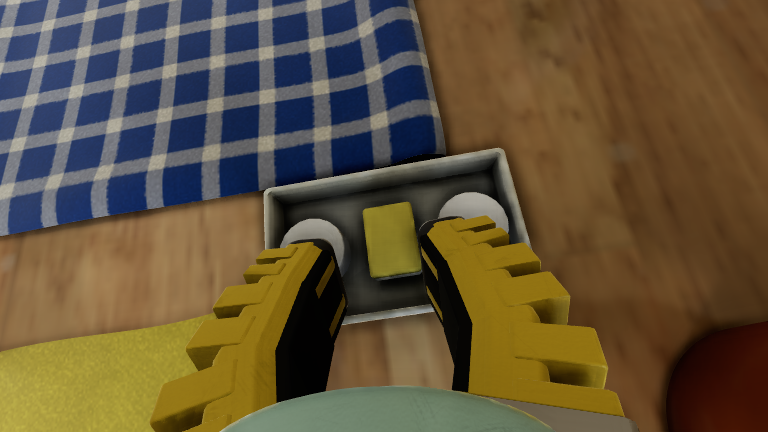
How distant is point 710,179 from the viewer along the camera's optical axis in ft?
0.538

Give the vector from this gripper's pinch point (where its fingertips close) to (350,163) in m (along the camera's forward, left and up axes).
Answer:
(0.068, 0.018, 0.052)

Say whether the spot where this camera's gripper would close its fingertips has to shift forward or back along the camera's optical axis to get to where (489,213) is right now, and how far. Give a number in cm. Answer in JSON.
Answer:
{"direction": "forward", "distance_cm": 3.6}

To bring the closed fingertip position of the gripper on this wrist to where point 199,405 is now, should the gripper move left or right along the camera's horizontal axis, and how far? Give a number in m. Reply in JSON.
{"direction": "left", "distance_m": 0.035}

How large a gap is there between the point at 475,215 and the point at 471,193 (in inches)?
0.43

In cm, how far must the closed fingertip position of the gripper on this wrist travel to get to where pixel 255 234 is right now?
9.8

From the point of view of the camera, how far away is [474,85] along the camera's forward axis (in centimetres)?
19.5

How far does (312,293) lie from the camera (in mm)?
98

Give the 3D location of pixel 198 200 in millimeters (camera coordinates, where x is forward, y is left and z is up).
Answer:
(192, 107, 9)

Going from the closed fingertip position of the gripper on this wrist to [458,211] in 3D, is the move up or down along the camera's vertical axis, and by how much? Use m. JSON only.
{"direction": "up", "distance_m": 0.025}

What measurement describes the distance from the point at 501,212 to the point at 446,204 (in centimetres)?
2.5

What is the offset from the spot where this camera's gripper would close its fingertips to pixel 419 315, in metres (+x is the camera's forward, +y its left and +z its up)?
(0.045, -0.018, -0.025)

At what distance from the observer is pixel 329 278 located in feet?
0.368

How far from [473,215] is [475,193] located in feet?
0.036

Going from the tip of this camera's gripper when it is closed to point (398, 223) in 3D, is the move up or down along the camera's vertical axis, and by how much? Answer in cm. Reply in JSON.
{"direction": "up", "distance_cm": 2.0}

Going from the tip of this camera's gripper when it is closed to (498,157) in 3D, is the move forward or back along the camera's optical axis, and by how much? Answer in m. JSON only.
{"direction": "forward", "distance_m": 0.043}

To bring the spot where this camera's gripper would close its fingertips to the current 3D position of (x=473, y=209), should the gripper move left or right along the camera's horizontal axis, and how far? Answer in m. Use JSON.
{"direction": "right", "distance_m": 0.042}

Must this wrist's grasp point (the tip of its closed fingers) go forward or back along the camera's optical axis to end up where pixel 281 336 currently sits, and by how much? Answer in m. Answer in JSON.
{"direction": "back", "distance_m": 0.035}

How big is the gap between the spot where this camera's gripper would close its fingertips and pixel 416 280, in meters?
0.051

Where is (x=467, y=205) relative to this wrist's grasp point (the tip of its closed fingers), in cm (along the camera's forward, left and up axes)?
(3.8, -4.0, 2.8)
